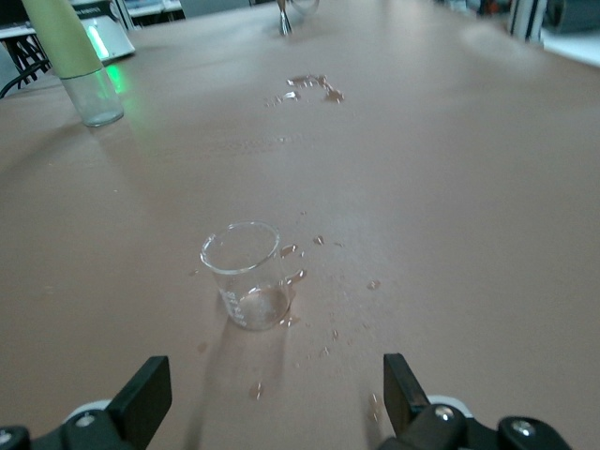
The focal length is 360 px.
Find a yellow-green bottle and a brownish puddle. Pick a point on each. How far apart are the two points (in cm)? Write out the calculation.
Yellow-green bottle: at (70, 51), depth ~ 56.3 cm
Brownish puddle: at (335, 96), depth ~ 58.5 cm
Gap across the image ~ 42.1 cm
Depth gap = 58.5 - 56.3 = 2.2 cm
Distance = sqrt(gap across the image**2 + depth gap**2) = sqrt(42.1**2 + 2.2**2) = 42.2 cm
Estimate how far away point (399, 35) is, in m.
0.838
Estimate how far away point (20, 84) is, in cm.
97.7
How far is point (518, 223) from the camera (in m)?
0.295
